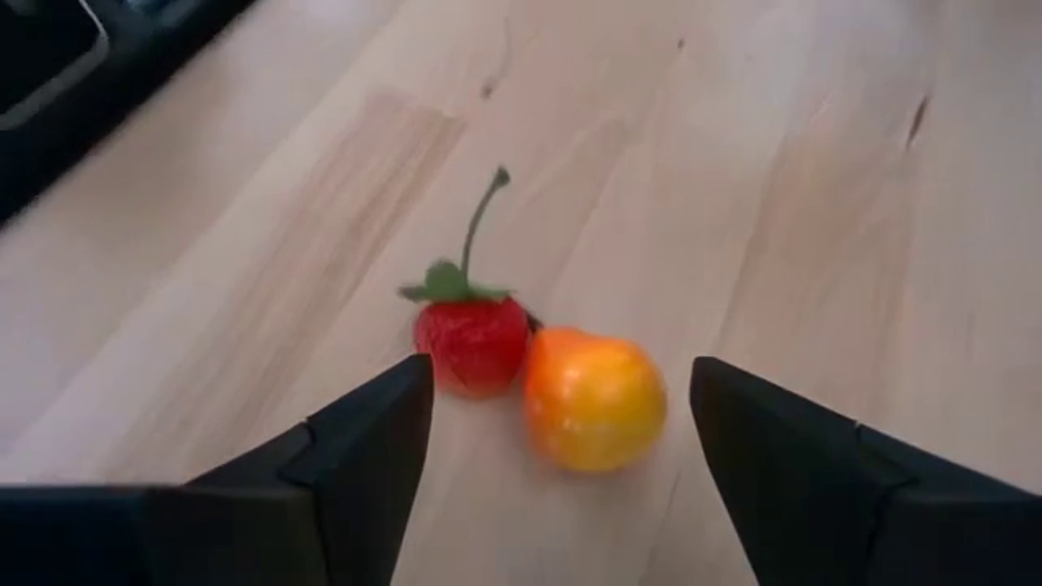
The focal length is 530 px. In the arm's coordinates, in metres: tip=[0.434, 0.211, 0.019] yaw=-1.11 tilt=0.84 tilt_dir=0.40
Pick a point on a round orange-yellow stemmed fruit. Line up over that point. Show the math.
Round orange-yellow stemmed fruit: at (595, 391)
Where the gripper would land: (569, 381)
Error right in the image ~ 0.006 m
Error up in the image ~ -0.002 m
Image right, in the arm's axes = (cos(yaw), sin(yaw)) = (cos(-1.11), sin(-1.11)) = (0.445, -0.896)
Image up, in the arm's axes = (-sin(yaw), cos(yaw)) = (0.896, 0.445)
Move = error right * image right + error up * image up = 0.006 * (0.445, -0.896) + (-0.002) * (0.896, 0.445) = (0.001, -0.006) m
New position = tip + move = (0.434, 0.211) + (0.001, -0.006) = (0.435, 0.205) m
Distance to move = sqrt(0.001**2 + (-0.006)**2) = 0.006 m
Already lined up (within 0.02 m)? 0.006 < 0.02, so yes
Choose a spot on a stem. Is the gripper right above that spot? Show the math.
Stem: at (500, 179)
Where the gripper would land: (569, 381)
Error right in the image ~ -0.014 m
Error up in the image ~ 0.071 m
Image right, in the arm's axes = (cos(yaw), sin(yaw)) = (cos(-1.11), sin(-1.11)) = (0.445, -0.896)
Image up, in the arm's axes = (-sin(yaw), cos(yaw)) = (0.896, 0.445)
Move = error right * image right + error up * image up = -0.014 * (0.445, -0.896) + 0.071 * (0.896, 0.445) = (0.057, 0.044) m
New position = tip + move = (0.434, 0.211) + (0.057, 0.044) = (0.491, 0.255) m
Distance to move = sqrt(0.057**2 + 0.044**2) = 0.072 m
Lined up (within 0.02 m)? 0.072 >= 0.02, so no
